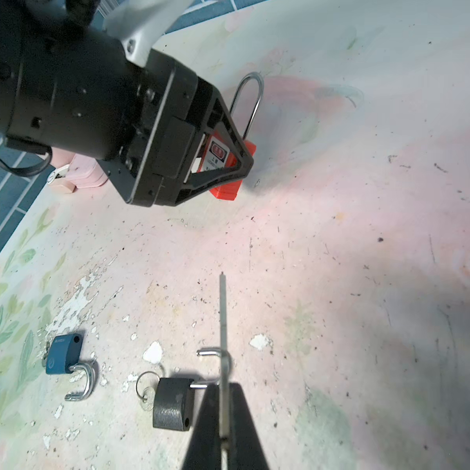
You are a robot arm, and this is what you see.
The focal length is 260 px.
- how far away is the black padlock at (173,397) from the camera in this shot
[cm]
- ~19.5 cm
- Check whether the width of the black padlock at (173,397) is under 6 cm.
- yes
